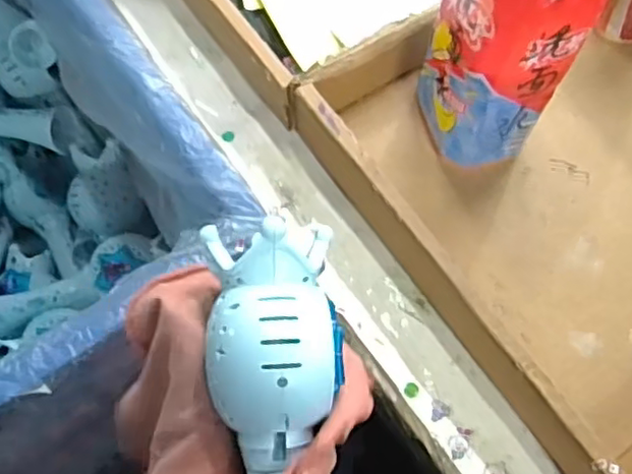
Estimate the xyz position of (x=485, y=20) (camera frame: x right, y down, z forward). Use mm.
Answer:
(101, -123, 395)

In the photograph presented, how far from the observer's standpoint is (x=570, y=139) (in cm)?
52.7

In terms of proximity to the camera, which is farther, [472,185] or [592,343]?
[472,185]

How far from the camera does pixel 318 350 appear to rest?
28.8 cm

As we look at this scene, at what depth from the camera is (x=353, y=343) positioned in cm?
45.4

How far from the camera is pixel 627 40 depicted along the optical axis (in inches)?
22.08

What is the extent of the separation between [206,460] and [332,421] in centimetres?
6.7

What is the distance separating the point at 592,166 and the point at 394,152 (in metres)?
0.16

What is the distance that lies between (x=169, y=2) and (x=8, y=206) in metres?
0.36

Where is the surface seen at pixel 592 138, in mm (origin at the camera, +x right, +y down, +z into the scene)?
(227, -77, 529)

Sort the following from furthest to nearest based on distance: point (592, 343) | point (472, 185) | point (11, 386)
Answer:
point (472, 185) → point (592, 343) → point (11, 386)

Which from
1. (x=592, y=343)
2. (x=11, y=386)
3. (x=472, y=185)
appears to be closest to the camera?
(x=11, y=386)

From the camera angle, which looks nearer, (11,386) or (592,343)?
(11,386)

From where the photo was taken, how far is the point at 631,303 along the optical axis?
0.47 meters

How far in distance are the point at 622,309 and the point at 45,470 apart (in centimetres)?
49.1

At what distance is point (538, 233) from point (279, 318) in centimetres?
28.1

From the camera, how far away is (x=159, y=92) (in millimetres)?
504

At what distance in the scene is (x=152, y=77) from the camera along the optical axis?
20.00 inches

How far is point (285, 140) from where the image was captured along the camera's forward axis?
0.52 meters

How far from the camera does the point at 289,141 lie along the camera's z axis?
0.52 meters

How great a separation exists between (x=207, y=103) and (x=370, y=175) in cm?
16.2

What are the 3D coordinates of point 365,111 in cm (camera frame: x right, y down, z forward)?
(4.2, -9.6, 53.4)
